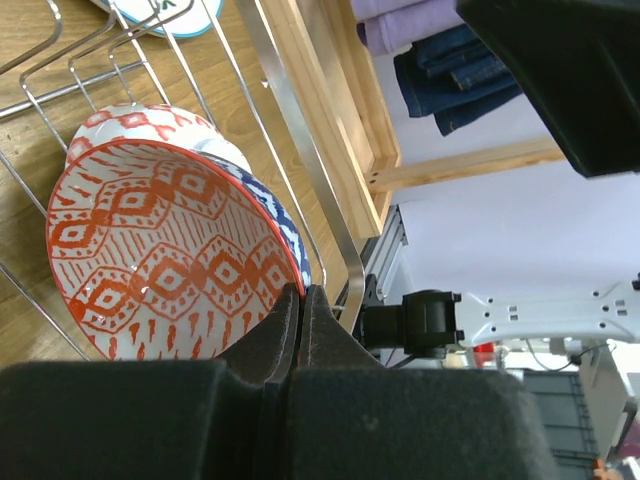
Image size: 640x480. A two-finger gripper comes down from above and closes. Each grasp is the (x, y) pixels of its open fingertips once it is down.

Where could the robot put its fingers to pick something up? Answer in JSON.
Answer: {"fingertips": [[23, 338], [66, 306]]}

